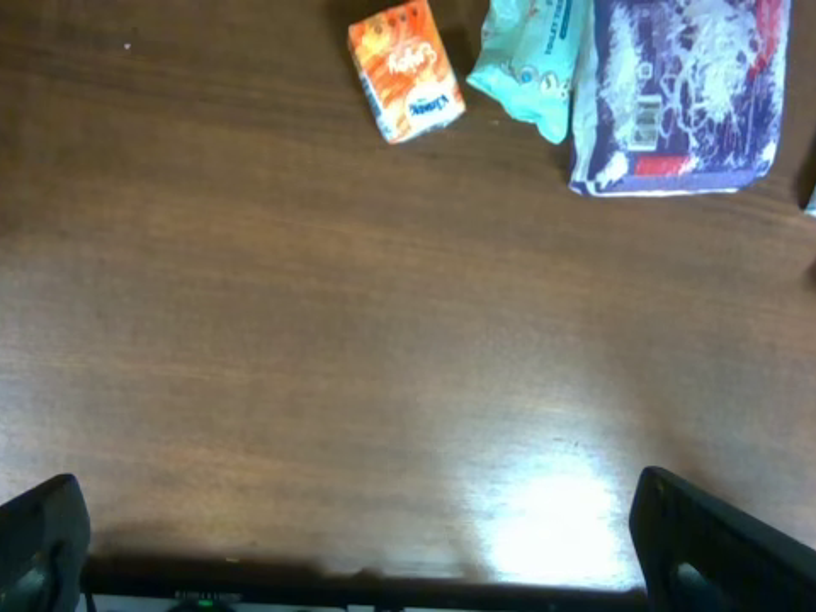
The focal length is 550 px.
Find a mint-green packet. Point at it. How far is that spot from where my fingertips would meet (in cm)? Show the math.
Where the fingertips would meet: at (357, 502), depth ~ 9.5 cm
Mint-green packet: at (522, 75), depth ~ 34.0 cm
Ahead = object depth - fingertip depth = 34.0 - 9.5 = 24.5 cm
Right of the fingertips ~ 9.9 cm
Down from the fingertips ~ -17.7 cm
Distance = sqrt(ahead**2 + right**2 + down**2) = sqrt(24.5**2 + 9.9**2 + (-17.7)**2) = 31.8 cm
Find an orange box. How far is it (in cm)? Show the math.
Position in the image: (393, 41)
Opposite edges: (365, 86), (446, 56)
Size in pixels = sqrt((446 - 365)**2 + (86 - 56)**2) = 86 px
True size ~ 5.4 cm
Depth = focal length * true size / size in pixels = 550 * 5.4 / 86 = 34.5 cm
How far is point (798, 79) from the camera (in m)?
0.416
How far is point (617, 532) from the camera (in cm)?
44.1
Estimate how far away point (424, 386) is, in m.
0.401
